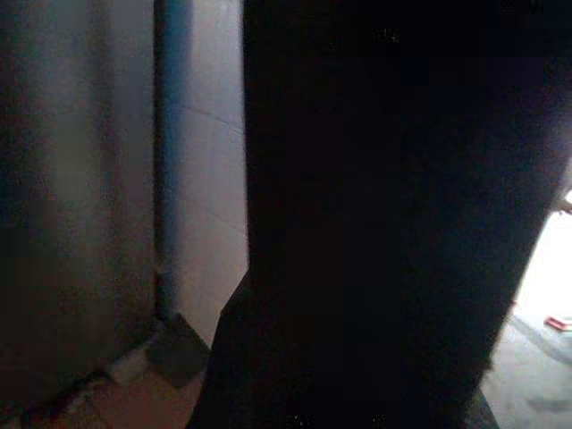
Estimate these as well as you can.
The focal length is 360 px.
how much deeper in the frame is the surface at column 78, row 403 than the surface at column 451, row 239
[A] 81.9 cm
[B] 39.6 cm
=> [A] 81.9 cm
Find the depth of the surface at column 302, row 236.
[A] 1.9 cm
[B] 3.4 cm
[C] 6.1 cm
=> [C] 6.1 cm
Looking at this photo, what's the depth of the surface at column 315, row 335?
[A] 29.6 cm
[B] 6.4 cm
[C] 64.0 cm
[D] 13.7 cm
=> [B] 6.4 cm
Between the surface at column 485, row 285 and the surface at column 78, row 403, how far is it?
[A] 69.7 cm
[B] 44.8 cm
[C] 168.5 cm
[D] 108.3 cm
=> [D] 108.3 cm
Given 2.6 cm, is the surface at column 391, row 155 nearer the camera than that?
[A] No
[B] Yes
=> [A] No
Camera distance of the surface at column 424, row 331?
[A] 3.0 cm
[B] 2.0 cm
[C] 6.3 cm
[D] 4.3 cm
=> [C] 6.3 cm
What's the z-distance of the surface at column 485, row 285 from the camera?
[A] 2.3 cm
[B] 6.1 cm
[C] 1.4 cm
[D] 3.7 cm
=> [B] 6.1 cm
How far apart, point to point, are the surface at column 315, row 335 and the surface at column 451, row 239?
[A] 1.5 cm
[B] 2.8 cm
[C] 5.4 cm
[D] 10.4 cm
=> [B] 2.8 cm
